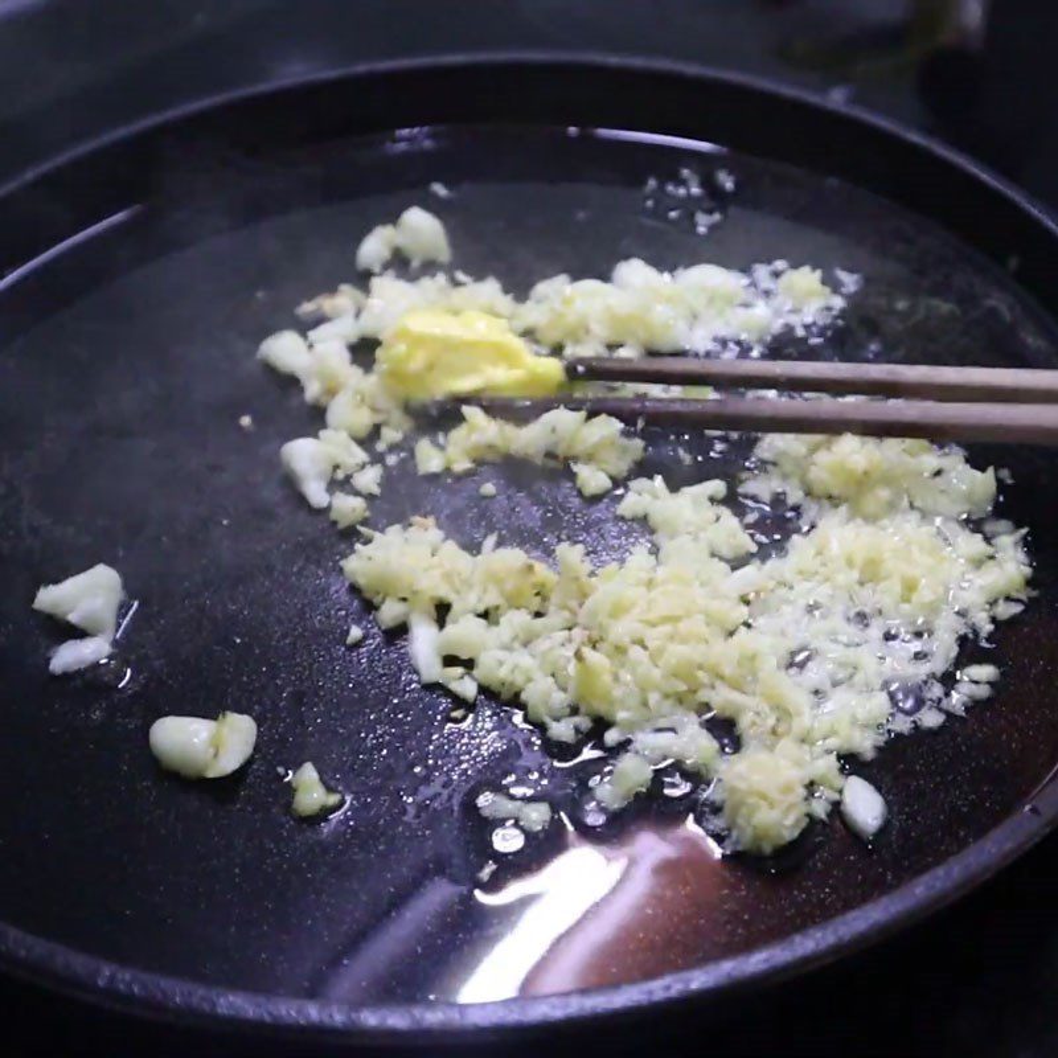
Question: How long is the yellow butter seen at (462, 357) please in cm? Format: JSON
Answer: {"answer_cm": 3.5}

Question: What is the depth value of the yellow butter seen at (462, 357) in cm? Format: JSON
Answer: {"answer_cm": 36.4}

